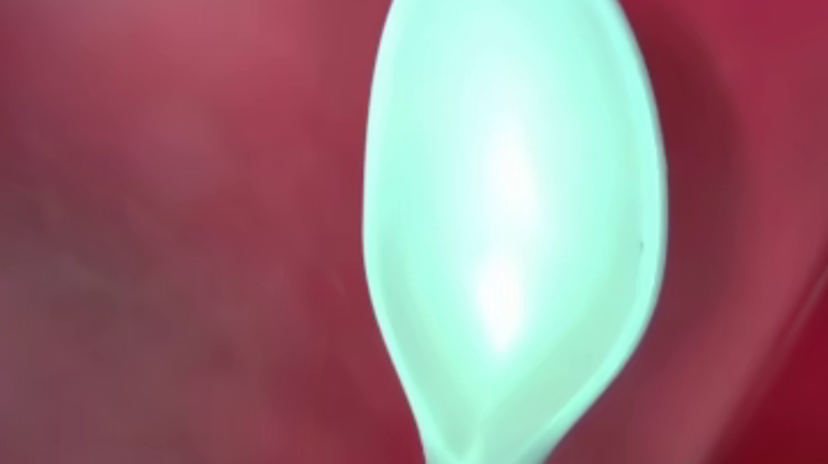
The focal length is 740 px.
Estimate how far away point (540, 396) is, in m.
0.09
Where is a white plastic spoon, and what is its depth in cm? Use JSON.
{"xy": [515, 163], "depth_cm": 8.4}
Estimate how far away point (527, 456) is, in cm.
8.5
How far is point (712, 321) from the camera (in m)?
0.10
